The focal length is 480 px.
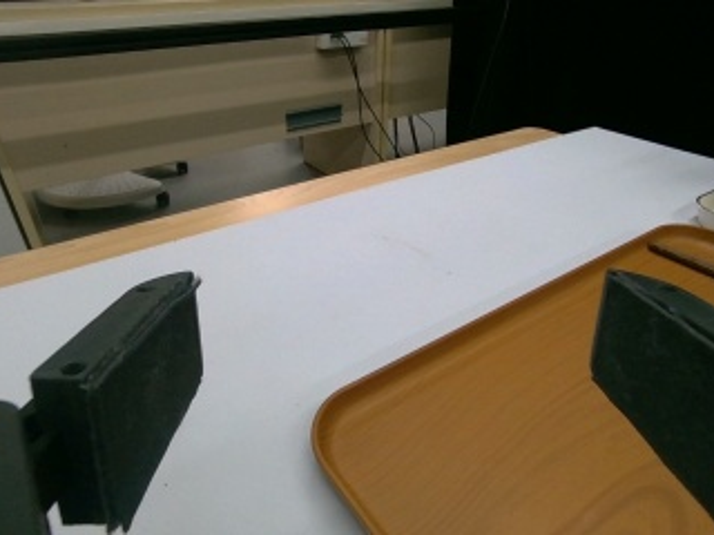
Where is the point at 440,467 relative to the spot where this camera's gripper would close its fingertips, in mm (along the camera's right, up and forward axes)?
(31, -85, 109)

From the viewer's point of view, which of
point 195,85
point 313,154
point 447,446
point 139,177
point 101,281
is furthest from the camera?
point 313,154

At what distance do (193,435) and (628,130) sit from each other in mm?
1265

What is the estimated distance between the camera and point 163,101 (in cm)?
128.0

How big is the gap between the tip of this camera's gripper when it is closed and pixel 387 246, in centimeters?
28.9

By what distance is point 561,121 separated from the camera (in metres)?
1.33

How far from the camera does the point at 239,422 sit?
0.805 feet

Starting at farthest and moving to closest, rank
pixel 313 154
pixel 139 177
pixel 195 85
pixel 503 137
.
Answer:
pixel 313 154, pixel 139 177, pixel 195 85, pixel 503 137

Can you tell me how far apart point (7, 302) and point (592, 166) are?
0.58 m

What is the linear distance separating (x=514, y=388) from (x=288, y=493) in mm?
130

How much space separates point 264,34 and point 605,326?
115.2cm

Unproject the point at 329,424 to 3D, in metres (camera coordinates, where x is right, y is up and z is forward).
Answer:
(-0.014, -0.078, 0.238)

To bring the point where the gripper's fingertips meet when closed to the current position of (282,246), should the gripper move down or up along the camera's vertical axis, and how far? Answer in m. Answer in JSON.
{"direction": "up", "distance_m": 0.024}

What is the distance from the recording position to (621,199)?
19.00 inches

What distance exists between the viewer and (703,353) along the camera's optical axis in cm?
7.2

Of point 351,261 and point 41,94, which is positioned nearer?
point 351,261

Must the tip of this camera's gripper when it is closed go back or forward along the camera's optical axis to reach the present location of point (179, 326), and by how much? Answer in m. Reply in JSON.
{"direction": "back", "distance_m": 0.029}

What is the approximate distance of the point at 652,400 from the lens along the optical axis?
83mm

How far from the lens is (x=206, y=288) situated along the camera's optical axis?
1.135ft

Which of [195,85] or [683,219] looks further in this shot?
[195,85]

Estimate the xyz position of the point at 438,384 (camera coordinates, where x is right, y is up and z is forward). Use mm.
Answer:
(44, -64, 266)

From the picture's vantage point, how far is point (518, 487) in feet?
0.70

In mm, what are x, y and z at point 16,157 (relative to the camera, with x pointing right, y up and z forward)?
(-839, 273, 1157)

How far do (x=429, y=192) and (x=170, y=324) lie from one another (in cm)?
43.8

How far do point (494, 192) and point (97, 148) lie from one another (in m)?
1.14

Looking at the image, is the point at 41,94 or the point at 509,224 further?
the point at 41,94

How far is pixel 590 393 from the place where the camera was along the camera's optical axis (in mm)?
260
